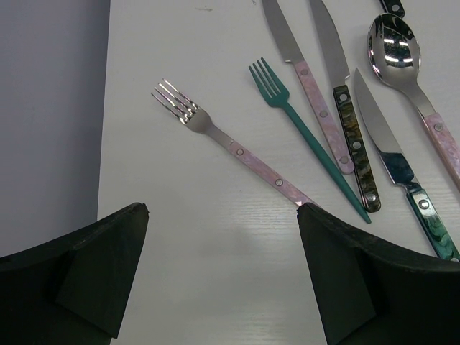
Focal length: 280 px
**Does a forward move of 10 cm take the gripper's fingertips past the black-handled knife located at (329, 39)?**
no

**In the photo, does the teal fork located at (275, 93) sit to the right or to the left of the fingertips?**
right

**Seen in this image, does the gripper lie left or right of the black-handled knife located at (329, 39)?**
left

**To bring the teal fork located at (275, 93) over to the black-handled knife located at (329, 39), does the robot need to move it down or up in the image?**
up

